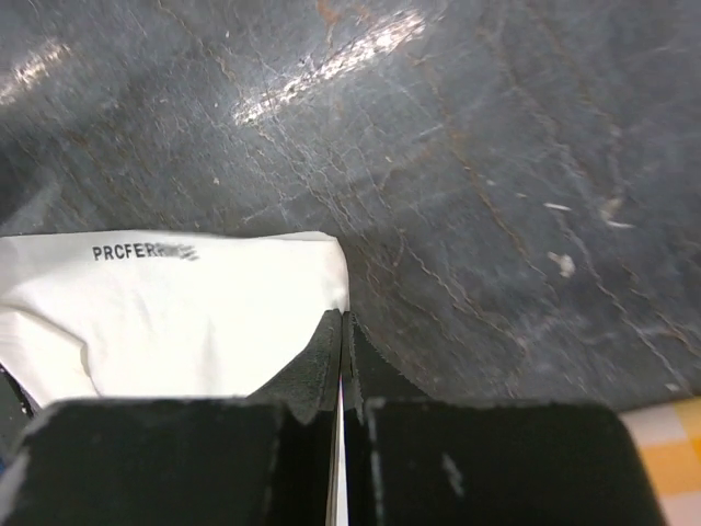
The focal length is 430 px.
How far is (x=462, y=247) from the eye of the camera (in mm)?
175

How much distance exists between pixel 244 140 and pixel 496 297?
12.8 cm

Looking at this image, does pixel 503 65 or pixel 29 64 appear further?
pixel 29 64

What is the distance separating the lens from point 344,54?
0.168 meters

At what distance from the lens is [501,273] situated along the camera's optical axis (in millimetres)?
173

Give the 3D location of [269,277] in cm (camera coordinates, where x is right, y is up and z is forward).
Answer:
(-3.7, -0.7, 20.3)

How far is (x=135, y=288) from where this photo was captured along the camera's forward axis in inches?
9.16

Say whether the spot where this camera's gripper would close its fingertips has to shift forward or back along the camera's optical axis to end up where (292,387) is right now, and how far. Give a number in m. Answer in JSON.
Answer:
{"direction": "back", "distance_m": 0.065}

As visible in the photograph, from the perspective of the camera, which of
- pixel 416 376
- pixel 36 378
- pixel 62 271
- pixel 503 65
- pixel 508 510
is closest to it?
pixel 508 510

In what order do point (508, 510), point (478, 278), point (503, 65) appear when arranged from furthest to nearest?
point (478, 278) → point (503, 65) → point (508, 510)

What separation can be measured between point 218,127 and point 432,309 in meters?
0.125

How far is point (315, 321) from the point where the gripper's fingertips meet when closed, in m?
0.054

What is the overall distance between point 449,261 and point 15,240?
25.5cm

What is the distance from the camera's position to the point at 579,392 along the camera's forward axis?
0.177 m

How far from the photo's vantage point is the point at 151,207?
21.7 centimetres

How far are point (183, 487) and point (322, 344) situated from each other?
0.080 metres

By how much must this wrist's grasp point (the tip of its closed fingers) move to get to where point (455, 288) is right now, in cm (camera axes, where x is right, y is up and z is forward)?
(4.7, 1.0, 3.2)

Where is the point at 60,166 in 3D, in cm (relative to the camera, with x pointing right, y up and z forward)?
(-15.5, 5.3, 22.8)

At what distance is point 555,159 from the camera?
0.510 feet

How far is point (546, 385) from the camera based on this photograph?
180 millimetres

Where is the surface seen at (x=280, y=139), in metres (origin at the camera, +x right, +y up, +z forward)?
(-0.029, 0.054, 0.186)

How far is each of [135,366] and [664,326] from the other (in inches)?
10.39

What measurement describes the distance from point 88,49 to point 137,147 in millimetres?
50

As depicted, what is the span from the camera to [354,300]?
19.7 cm

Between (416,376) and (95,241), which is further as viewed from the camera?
(95,241)

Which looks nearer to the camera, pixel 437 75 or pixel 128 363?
pixel 437 75

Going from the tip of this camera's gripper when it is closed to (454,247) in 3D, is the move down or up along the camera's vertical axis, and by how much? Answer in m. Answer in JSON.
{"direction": "up", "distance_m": 0.028}
